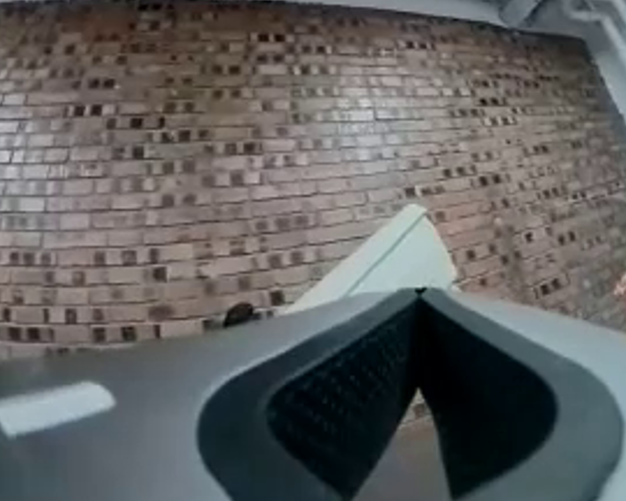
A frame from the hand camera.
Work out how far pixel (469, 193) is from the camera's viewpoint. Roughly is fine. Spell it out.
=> one hundred forty-four centimetres
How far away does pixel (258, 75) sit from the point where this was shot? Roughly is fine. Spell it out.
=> one hundred forty-two centimetres
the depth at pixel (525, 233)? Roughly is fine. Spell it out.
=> one hundred forty-four centimetres
